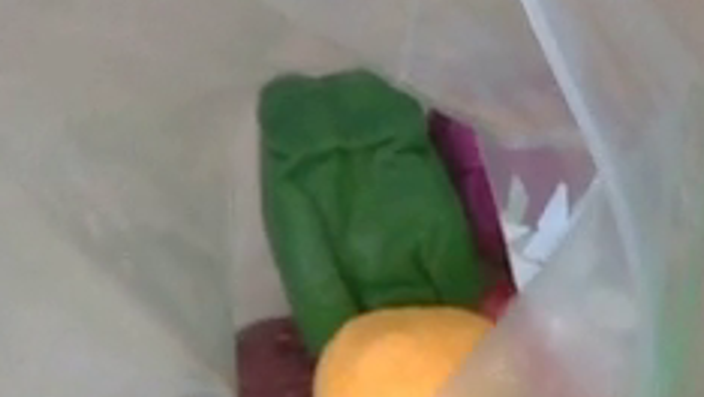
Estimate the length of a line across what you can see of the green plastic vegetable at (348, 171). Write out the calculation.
True size ~ 8.1 cm
Edges: (317, 78), (393, 306)
Size in pixels = sqrt((393 - 317)**2 + (306 - 78)**2) = 240 px
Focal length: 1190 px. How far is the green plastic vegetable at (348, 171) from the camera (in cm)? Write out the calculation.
Depth = focal length * true size / size in pixels = 1190 * 8.1 / 240 = 40.2 cm
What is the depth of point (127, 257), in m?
0.451
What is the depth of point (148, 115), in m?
0.468
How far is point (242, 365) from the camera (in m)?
0.421
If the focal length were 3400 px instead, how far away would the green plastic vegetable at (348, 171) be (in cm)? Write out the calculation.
Depth = focal length * true size / size in pixels = 3400 * 8.1 / 240 = 114.8 cm
